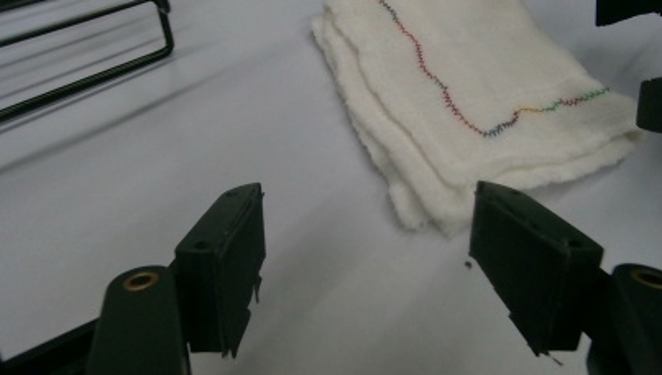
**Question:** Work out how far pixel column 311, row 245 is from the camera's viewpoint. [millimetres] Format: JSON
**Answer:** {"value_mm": 145}

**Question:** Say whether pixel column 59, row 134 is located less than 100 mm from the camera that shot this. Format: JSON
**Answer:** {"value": false}

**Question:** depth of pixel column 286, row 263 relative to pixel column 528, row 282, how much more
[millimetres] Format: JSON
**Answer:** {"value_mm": 63}

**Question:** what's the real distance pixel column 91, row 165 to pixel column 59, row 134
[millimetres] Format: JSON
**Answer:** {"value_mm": 23}

